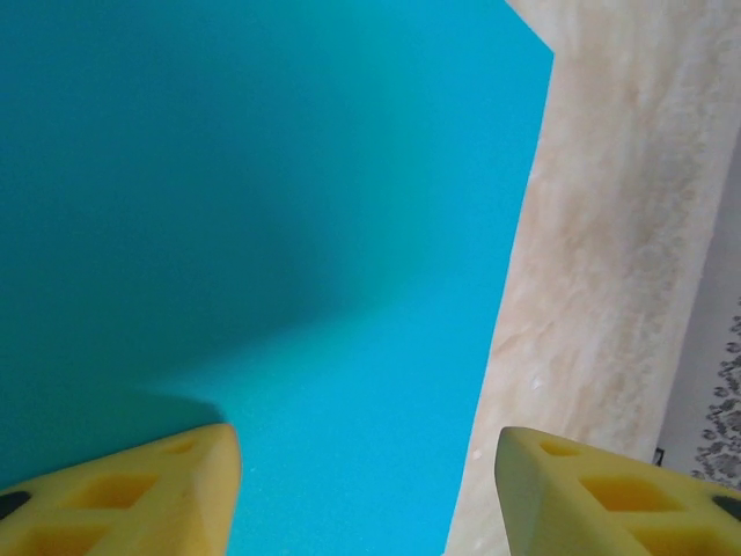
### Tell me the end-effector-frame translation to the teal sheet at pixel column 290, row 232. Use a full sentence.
For the jaws to reach the teal sheet at pixel column 290, row 232, they need to travel 16 millimetres to the left, 39 millimetres up and 21 millimetres forward.

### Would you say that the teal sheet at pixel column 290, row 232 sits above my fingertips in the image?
Yes.

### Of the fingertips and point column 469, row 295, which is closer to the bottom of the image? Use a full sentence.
The fingertips are nearer the bottom of the image than point column 469, row 295.

